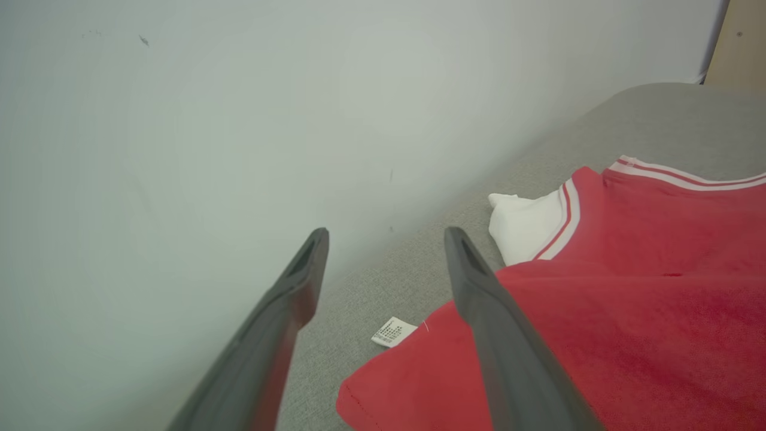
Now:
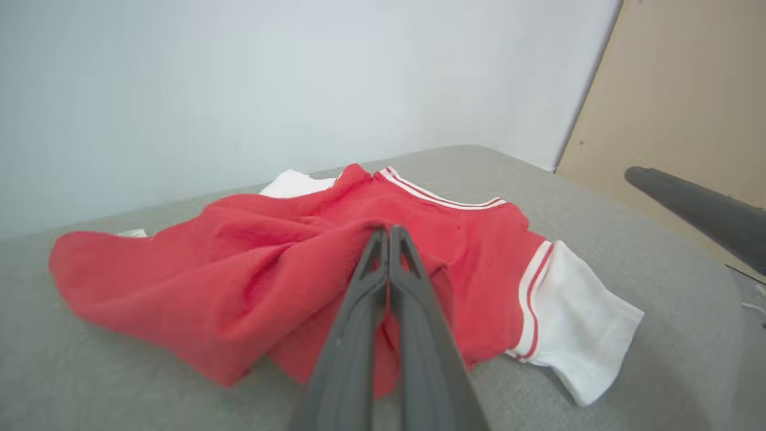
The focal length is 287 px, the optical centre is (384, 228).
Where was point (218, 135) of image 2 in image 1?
[370, 184]
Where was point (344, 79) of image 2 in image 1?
[482, 70]
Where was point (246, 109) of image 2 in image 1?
[392, 145]
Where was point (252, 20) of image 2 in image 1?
[385, 40]
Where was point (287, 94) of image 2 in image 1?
[429, 113]
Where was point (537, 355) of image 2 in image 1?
out of view
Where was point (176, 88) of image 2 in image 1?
[326, 150]
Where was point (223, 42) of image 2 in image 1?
[361, 80]
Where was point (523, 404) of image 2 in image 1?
out of view
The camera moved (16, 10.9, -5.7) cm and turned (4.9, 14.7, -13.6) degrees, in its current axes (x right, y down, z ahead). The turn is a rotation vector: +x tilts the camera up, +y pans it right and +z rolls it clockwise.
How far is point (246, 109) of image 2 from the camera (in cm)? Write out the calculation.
Same point in image 1: (392, 145)
Lens distortion: small
Without the rotation = (392, 145) rotated by (-4.9, -14.7, 13.6) degrees = (335, 165)
Disparity in x = 335 − 246 = 89 px
Pixels from centre = 335 − 384 = -49 px
Depth = (focal length × move right − pixels from centre × move ahead) / disparity = (287 × 16 − (-49) × (-5.7)) / 89 = (4592 − 279.3) / 89 = 4312.7 / 89 = 48.5 cm
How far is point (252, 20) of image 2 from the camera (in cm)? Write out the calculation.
Same point in image 1: (385, 40)
Lens distortion: too large to triangulate
Depth ≈ 41.8 cm
